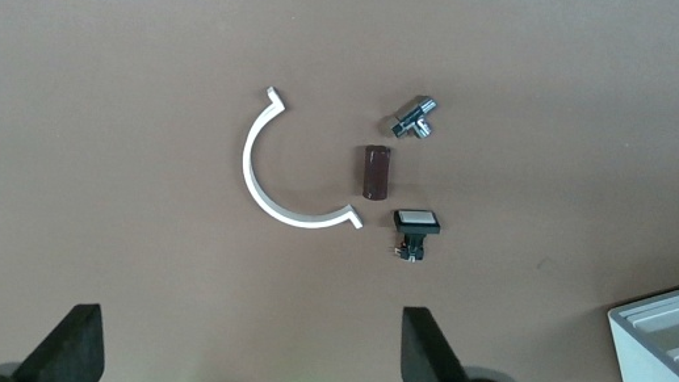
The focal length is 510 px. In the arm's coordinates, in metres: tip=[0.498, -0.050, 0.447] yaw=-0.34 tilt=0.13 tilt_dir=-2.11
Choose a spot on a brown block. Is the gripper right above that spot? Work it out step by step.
Brown block: pixel (374, 169)
Going straight down, the gripper lands at: (284, 115)
Offset right in the image ≈ 0.105 m
Offset up in the image ≈ -0.063 m
Image right, in the arm's axes = (cos(yaw), sin(yaw)) = (cos(-0.34), sin(-0.34)) = (0.943, -0.333)
Image up, in the arm's axes = (-sin(yaw), cos(yaw)) = (0.333, 0.943)
Move = offset right × image right + offset up × image up = 0.105 × (0.943, -0.333) + (-0.063) × (0.333, 0.943) = (0.078, -0.094) m
Target = tip + move = (0.498, -0.050) + (0.078, -0.094) = (0.576, -0.144) m
Distance to move = √(0.078² + (-0.094)²) = 0.122 m
Lined up (within 0.02 m)? 0.122 ≥ 0.02, so no
